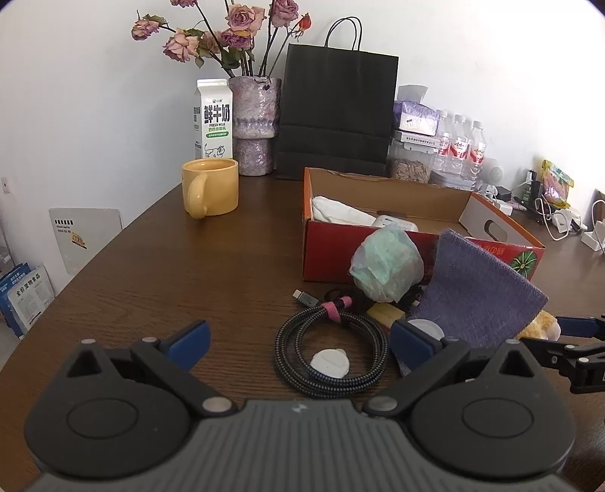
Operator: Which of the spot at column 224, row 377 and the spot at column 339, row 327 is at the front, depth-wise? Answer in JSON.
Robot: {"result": "spot at column 224, row 377"}
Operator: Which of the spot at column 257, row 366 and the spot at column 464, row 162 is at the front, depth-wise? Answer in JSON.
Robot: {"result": "spot at column 257, row 366"}
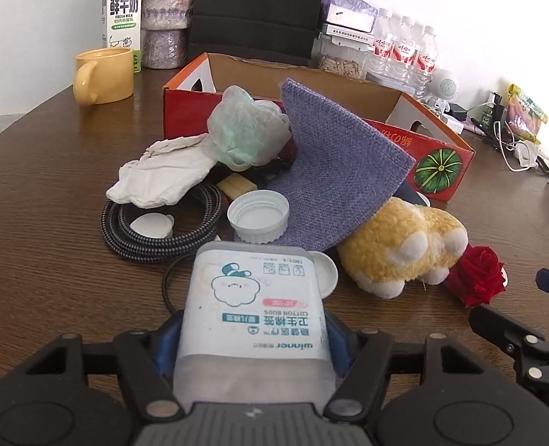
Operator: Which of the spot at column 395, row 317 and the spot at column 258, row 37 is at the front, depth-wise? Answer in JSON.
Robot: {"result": "spot at column 395, row 317"}
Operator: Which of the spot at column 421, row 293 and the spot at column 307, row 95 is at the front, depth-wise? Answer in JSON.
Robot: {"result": "spot at column 307, row 95"}
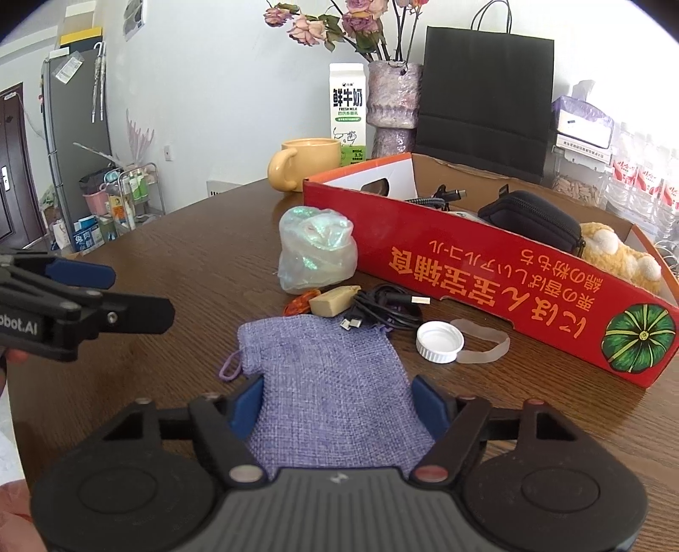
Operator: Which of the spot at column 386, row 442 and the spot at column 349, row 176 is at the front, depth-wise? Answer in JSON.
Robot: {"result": "spot at column 386, row 442"}
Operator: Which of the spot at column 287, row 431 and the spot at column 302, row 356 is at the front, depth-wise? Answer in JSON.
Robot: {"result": "spot at column 287, row 431"}
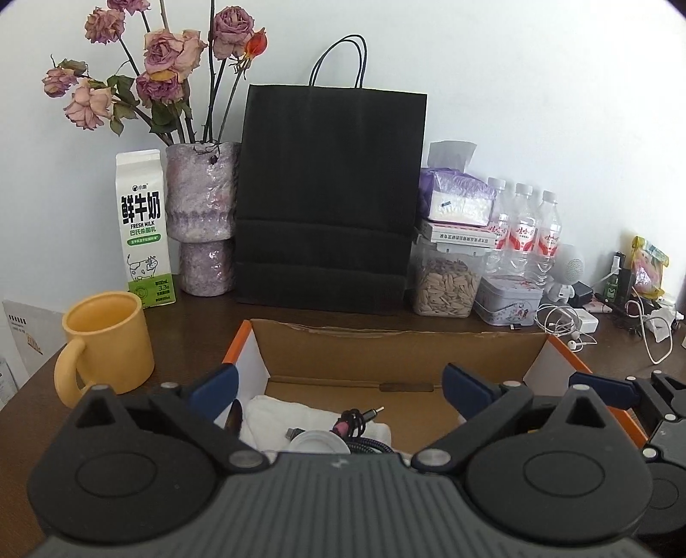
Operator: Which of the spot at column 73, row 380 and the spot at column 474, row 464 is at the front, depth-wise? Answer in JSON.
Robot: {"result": "spot at column 474, row 464"}
